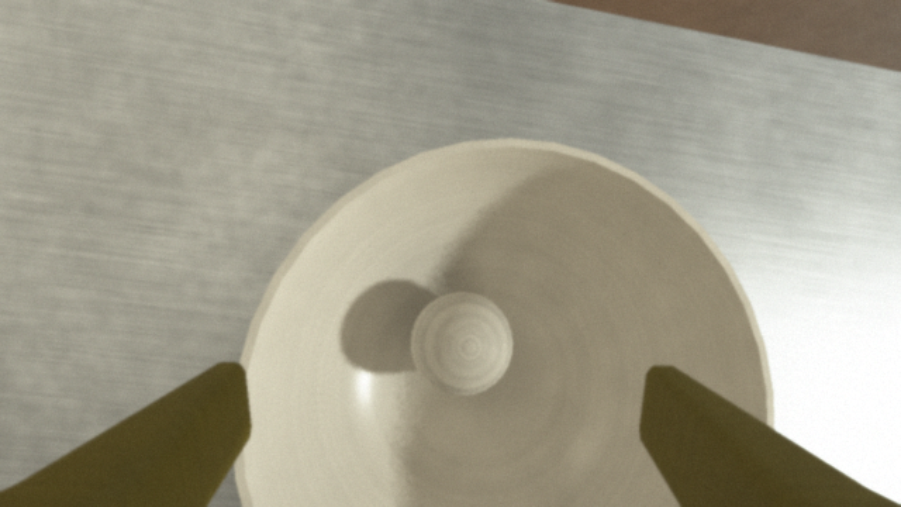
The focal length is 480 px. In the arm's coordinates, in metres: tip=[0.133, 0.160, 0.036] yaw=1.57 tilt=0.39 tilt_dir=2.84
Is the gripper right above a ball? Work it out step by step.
Ball: pixel (462, 344)
Going straight down, the gripper lands at: (417, 354)
Gap right in the image ≈ 0.016 m
Gap up in the image ≈ 0.004 m
Image right, in the arm's axes = (cos(yaw), sin(yaw)) = (cos(1.57), sin(1.57)) = (0.001, 1.000)
Image up, in the arm's axes = (-sin(yaw), cos(yaw)) = (-1.000, 0.001)
Move = gap right × image right + gap up × image up = 0.016 × (0.001, 1.000) + 0.004 × (-1.000, 0.001) = (-0.004, 0.016) m
New position = tip + move = (0.133, 0.160) + (-0.004, 0.016) = (0.129, 0.176) m
Length of the move = √((-0.004)² + 0.016²) = 0.016 m
Lined up (within 0.02 m)? 0.016 < 0.02, so yes
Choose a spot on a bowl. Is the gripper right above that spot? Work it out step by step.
Bowl: pixel (568, 306)
Going straight down, the gripper lands at: (417, 354)
Gap right in the image ≈ 0.073 m
Gap up in the image ≈ 0.019 m
Image right, in the arm's axes = (cos(yaw), sin(yaw)) = (cos(1.57), sin(1.57)) = (0.001, 1.000)
Image up, in the arm's axes = (-sin(yaw), cos(yaw)) = (-1.000, 0.001)
Move = gap right × image right + gap up × image up = 0.073 × (0.001, 1.000) + 0.019 × (-1.000, 0.001) = (-0.019, 0.073) m
New position = tip + move = (0.133, 0.160) + (-0.019, 0.073) = (0.114, 0.233) m
Length of the move = √((-0.019)² + 0.073²) = 0.075 m
Lined up (within 0.02 m)? 0.075 ≥ 0.02, so no
